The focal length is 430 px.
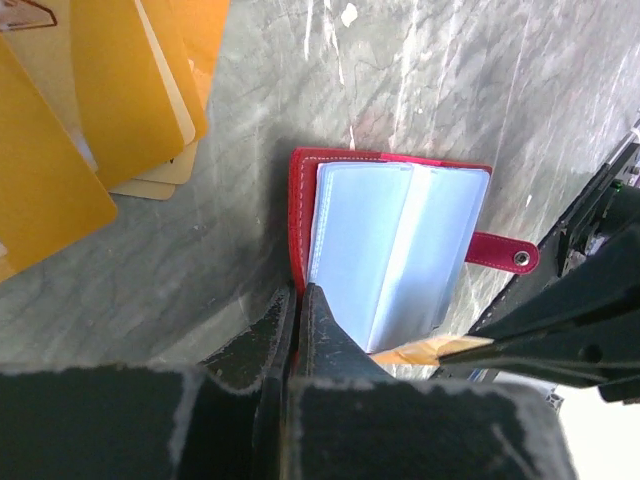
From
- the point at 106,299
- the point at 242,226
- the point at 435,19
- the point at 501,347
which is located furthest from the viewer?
the point at 501,347

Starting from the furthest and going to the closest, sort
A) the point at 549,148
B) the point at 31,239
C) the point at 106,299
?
the point at 549,148, the point at 106,299, the point at 31,239

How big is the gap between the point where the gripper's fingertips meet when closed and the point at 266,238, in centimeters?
2.3

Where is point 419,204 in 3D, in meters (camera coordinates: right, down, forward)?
(0.046, -0.017, 0.202)

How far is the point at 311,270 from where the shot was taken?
0.513ft

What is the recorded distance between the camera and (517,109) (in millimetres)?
259

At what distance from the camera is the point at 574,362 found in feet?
0.604

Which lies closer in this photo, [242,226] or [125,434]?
[125,434]

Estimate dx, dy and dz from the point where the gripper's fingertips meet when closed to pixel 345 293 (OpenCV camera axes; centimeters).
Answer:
(1.6, 0.4, 3.4)

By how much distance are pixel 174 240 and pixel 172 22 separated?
57 millimetres

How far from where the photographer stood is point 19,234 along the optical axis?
0.295ft

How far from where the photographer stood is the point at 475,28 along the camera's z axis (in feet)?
0.643

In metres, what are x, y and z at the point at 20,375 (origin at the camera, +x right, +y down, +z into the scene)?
(-0.024, 0.011, 0.034)

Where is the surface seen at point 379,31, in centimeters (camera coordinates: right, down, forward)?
(2.1, -7.5, 15.4)

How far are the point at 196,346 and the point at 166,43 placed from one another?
9.4cm

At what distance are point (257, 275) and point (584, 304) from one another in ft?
0.456

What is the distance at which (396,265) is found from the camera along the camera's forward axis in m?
0.205

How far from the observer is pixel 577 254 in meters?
0.466

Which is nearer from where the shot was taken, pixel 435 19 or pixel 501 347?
pixel 435 19

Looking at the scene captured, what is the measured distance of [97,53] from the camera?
0.092 metres

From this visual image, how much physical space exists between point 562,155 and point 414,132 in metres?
0.222

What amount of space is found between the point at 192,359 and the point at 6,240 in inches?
2.92

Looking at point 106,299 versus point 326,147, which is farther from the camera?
point 326,147

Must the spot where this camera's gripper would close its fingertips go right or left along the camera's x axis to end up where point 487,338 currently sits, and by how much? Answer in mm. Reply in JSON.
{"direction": "right", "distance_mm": 90}

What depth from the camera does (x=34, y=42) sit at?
8.3 cm

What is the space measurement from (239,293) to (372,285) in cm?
6.9

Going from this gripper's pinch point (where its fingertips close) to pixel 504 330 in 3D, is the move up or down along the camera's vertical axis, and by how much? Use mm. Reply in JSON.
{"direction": "down", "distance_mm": 26}
